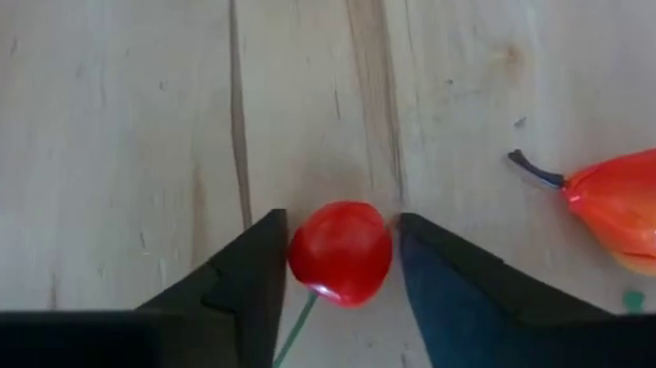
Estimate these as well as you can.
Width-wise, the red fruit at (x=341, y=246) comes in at 0.9 in.
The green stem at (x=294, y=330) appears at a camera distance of 4.0 in.
